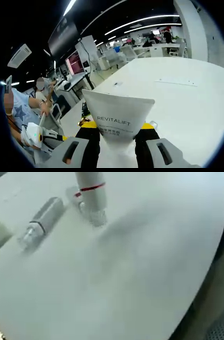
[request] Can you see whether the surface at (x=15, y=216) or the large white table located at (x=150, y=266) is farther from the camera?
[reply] surface at (x=15, y=216)
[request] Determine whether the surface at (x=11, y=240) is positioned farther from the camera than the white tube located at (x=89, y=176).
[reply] Yep
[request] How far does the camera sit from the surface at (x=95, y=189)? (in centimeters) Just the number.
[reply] 19.3
